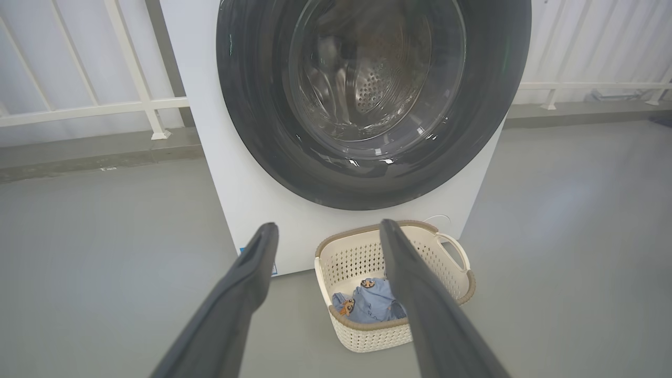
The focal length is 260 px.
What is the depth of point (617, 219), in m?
0.789
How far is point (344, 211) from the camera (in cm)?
54.7
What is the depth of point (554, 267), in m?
0.641
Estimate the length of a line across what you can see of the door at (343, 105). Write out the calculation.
Actual size ≈ 46.4 cm
Edges: (225, 105), (510, 105)
Size in the image = 510 − 225 = 285 px
